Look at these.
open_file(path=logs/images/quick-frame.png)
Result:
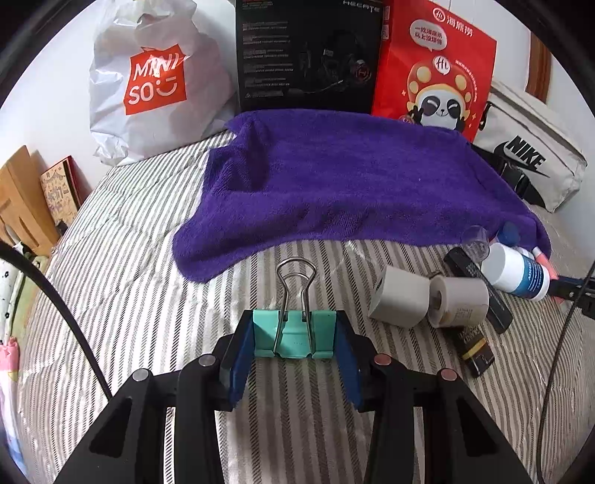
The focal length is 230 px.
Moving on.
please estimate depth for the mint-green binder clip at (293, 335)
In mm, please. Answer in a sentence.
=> The camera is separated from the mint-green binder clip at (293, 335) by 109 millimeters.
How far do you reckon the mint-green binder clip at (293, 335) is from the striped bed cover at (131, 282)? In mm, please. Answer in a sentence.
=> The distance from the mint-green binder clip at (293, 335) to the striped bed cover at (131, 282) is 128 millimeters.
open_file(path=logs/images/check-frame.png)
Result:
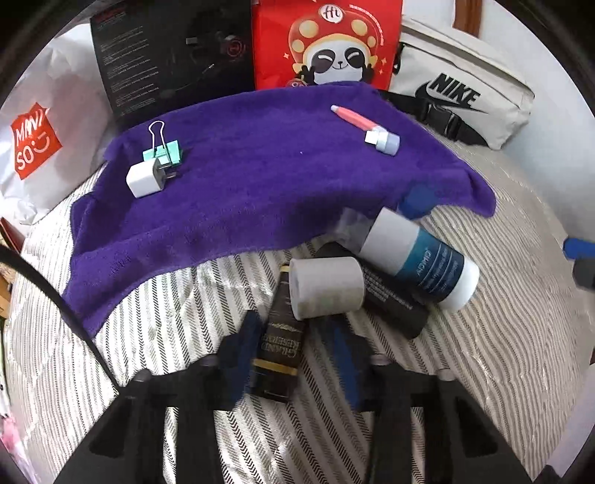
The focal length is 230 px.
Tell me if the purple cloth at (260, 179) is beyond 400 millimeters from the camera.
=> No.
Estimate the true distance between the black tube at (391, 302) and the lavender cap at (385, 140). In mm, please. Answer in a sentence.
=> Taking depth into account, the black tube at (391, 302) and the lavender cap at (385, 140) are 163 millimeters apart.
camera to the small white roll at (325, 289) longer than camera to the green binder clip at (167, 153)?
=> No.
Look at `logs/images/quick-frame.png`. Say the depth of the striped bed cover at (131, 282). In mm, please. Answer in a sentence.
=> Looking through the camera, the striped bed cover at (131, 282) is about 140 millimeters away.
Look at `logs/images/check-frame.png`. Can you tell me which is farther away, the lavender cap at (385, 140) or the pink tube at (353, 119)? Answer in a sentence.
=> Out of the lavender cap at (385, 140) and the pink tube at (353, 119), the one further from the camera is the pink tube.
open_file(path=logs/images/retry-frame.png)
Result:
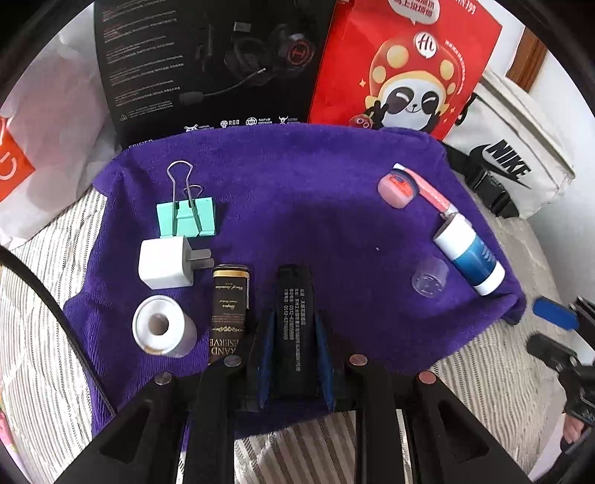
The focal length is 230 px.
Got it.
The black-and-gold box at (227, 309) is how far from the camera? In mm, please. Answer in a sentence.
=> The distance between the lens and the black-and-gold box at (227, 309) is 123 millimeters.
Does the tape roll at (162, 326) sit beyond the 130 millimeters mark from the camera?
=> No.
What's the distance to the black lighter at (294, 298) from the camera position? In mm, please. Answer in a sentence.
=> The black lighter at (294, 298) lies at roughly 122 millimeters from the camera.
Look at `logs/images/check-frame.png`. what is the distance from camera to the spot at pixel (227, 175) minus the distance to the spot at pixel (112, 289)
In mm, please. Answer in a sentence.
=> Relative to the spot at pixel (112, 289), the spot at pixel (227, 175) is further back by 68 millimeters.
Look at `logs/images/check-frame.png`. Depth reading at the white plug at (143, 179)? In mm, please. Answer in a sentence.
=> The scene depth at the white plug at (143, 179) is 157 millimeters.
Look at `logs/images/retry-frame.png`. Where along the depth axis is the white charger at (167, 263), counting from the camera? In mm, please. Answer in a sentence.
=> Seen from the camera, the white charger at (167, 263) lies at a depth of 113 millimeters.
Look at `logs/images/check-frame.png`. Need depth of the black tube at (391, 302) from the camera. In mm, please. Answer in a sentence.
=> The z-distance from the camera to the black tube at (391, 302) is 121 millimeters.
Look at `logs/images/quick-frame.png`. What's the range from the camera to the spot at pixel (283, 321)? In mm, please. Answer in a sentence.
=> The spot at pixel (283, 321) has a depth from the camera of 107 millimeters.
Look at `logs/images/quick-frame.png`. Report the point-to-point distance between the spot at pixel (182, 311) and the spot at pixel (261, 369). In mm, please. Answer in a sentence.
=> The distance separating the spot at pixel (182, 311) and the spot at pixel (261, 369) is roughly 62 millimeters.
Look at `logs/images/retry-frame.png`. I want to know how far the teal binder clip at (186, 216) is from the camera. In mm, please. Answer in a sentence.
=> From the lens, the teal binder clip at (186, 216) is about 141 millimeters away.
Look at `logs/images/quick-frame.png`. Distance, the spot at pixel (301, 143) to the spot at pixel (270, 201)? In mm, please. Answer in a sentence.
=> In the real scene, the spot at pixel (301, 143) and the spot at pixel (270, 201) are separated by 163 millimeters, point to point.
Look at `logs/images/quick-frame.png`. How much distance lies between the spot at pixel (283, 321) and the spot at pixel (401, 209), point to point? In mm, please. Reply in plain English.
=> Straight-line distance, the spot at pixel (283, 321) to the spot at pixel (401, 209): 106 millimeters.
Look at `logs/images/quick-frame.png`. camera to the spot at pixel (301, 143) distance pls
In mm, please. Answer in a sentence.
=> The camera is separated from the spot at pixel (301, 143) by 256 millimeters.
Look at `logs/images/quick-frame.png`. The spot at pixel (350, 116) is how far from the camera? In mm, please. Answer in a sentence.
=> From where the picture was taken, the spot at pixel (350, 116) is about 265 millimeters away.
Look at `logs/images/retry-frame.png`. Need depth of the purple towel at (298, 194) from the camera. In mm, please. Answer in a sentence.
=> The camera is separated from the purple towel at (298, 194) by 183 millimeters.
